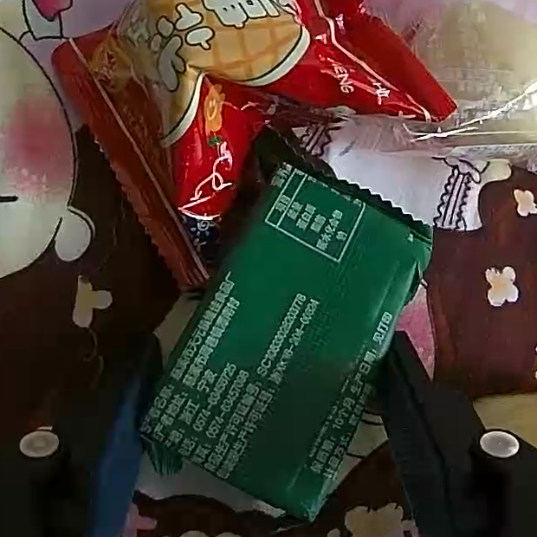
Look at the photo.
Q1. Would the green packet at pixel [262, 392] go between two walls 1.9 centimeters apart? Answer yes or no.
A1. no

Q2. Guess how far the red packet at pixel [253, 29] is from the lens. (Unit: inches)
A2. 3.8

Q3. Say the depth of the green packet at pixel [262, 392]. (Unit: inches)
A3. 3.9

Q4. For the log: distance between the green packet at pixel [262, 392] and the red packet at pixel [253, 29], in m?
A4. 0.070

